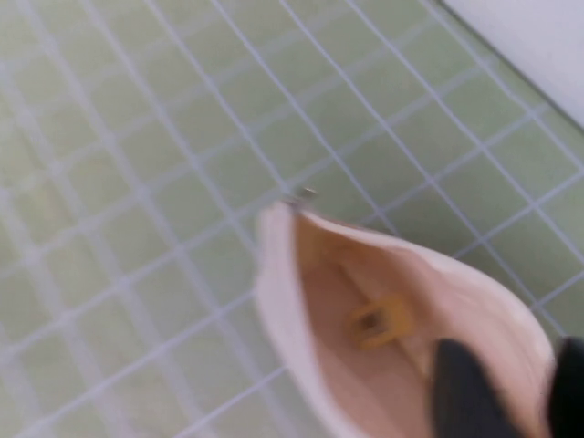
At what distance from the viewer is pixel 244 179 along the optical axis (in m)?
0.38

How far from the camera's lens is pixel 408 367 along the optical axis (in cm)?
32.5

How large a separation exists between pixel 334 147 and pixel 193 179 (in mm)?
99

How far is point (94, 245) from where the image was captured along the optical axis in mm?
365

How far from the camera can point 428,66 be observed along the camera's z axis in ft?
1.30

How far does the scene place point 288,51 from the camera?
40.8cm

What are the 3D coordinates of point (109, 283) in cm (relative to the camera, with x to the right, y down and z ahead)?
(-11.5, 3.4, 35.5)

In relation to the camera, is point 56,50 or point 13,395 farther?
point 56,50

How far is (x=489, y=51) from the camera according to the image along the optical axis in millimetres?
397

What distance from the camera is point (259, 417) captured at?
31.9 centimetres

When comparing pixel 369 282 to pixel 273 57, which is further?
pixel 273 57

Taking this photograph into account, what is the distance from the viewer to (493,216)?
1.164ft

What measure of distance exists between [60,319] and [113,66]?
0.19 metres

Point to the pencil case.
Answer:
(284, 292)

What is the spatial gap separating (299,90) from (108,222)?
0.16 m

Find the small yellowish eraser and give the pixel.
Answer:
(379, 321)

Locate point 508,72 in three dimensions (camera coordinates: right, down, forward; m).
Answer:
(0.153, -0.111, 0.390)

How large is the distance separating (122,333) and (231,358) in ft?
0.23

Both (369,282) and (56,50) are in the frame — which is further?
(56,50)
